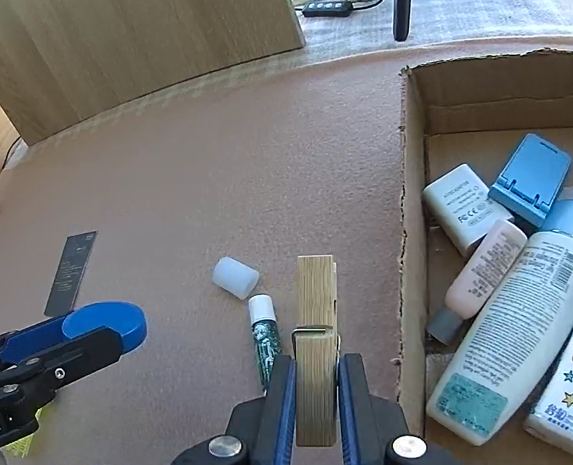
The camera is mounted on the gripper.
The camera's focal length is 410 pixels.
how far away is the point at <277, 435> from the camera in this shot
8.1 centimeters
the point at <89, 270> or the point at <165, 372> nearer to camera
the point at <165, 372>
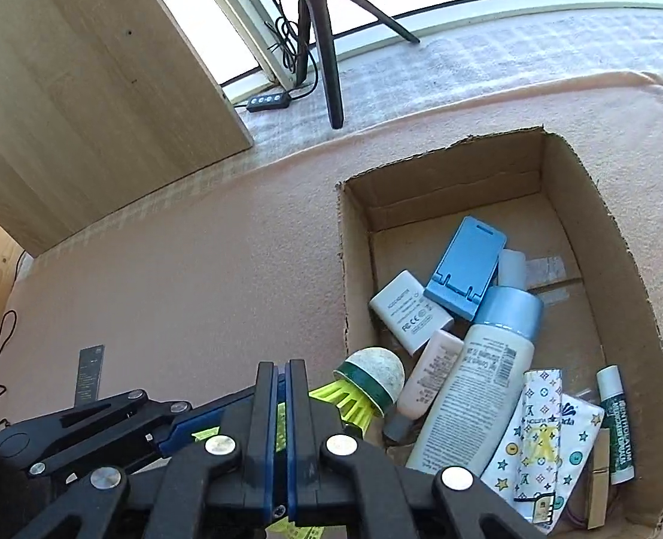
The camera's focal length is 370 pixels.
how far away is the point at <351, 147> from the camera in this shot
36.7 centimeters
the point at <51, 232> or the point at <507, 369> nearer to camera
the point at <507, 369>
